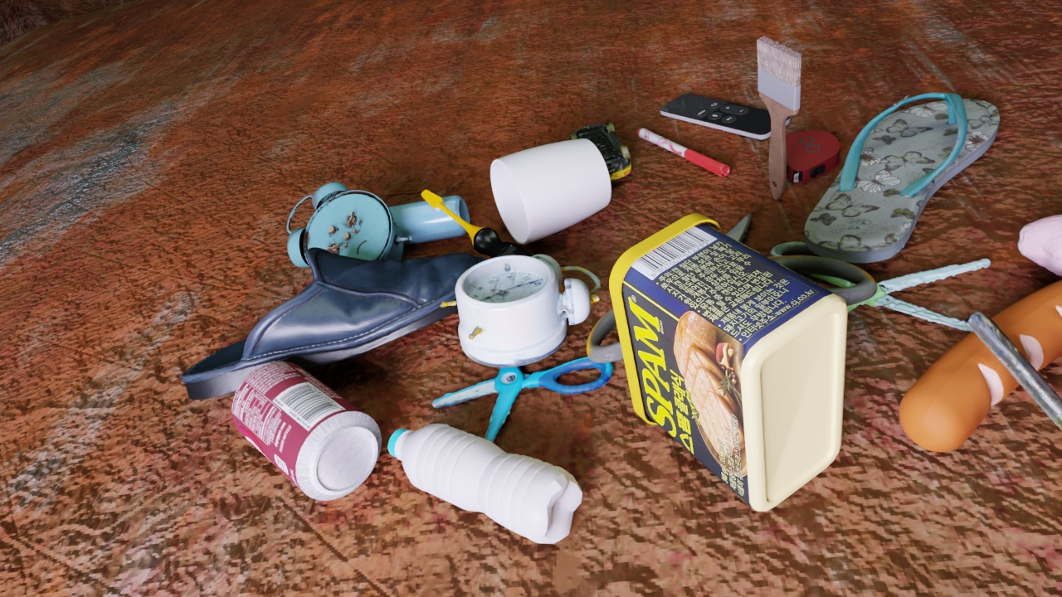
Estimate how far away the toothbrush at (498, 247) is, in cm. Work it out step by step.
Edges: (423, 198), (562, 275)
Real span across the view ≈ 14.0 cm
Apparent span = √((562 - 423)² + (275 - 198)²) = 159 px
Focal length ≈ 760 px
Distance from the camera = focal length · real span / apparent span = 760 · 14.0 / 159 = 66.9 cm
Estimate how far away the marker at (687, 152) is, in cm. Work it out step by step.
Edges: (637, 132), (729, 173)
Real span across the view ≈ 10.1 cm
Apparent span = √((729 - 637)² + (173 - 132)²) = 101 px
Distance from the camera = focal length · real span / apparent span = 760 · 10.1 / 101 = 76.0 cm
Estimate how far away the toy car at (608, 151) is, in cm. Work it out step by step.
Edges: (582, 127), (628, 175)
Real span across the view ≈ 6.8 cm
Apparent span = √((628 - 582)² + (175 - 127)²) = 66 px
Distance from the camera = focal length · real span / apparent span = 760 · 6.8 / 66 = 78.3 cm
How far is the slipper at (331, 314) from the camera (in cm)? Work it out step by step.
Edges: (181, 376), (455, 295)
Real span across the view ≈ 23.2 cm
Apparent span = √((455 - 181)² + (376 - 295)²) = 286 px
Distance from the camera = focal length · real span / apparent span = 760 · 23.2 / 286 = 61.7 cm
